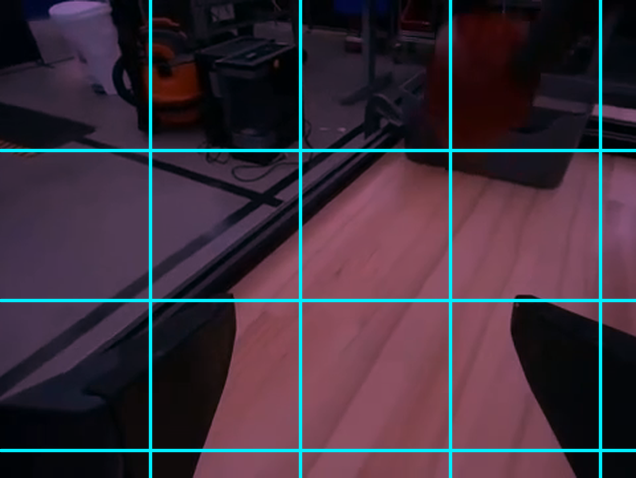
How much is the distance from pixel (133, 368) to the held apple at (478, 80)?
That's roughly 0.8 ft.
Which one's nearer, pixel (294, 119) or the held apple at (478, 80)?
That's the held apple at (478, 80).
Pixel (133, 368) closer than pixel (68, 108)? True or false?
true
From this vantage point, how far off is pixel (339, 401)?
Estimated at 0.8 ft.
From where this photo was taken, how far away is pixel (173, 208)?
6.6 ft from the camera.
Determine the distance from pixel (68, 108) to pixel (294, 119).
Estimated: 6.0 ft.
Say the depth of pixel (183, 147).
That's 8.4 ft.
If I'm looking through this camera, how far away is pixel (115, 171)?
Roughly 7.7 ft from the viewpoint.
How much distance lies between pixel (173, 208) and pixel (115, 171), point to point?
Just about 1.9 ft.
